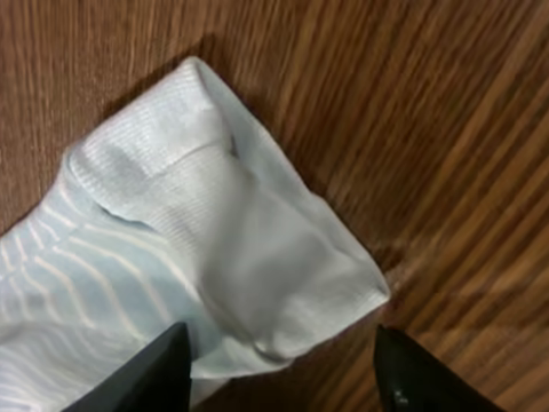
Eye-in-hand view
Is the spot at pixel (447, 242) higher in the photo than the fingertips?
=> Yes.
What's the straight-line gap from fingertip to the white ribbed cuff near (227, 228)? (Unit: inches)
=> 1.3 in.
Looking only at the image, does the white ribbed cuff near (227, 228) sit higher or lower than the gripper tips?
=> Higher.
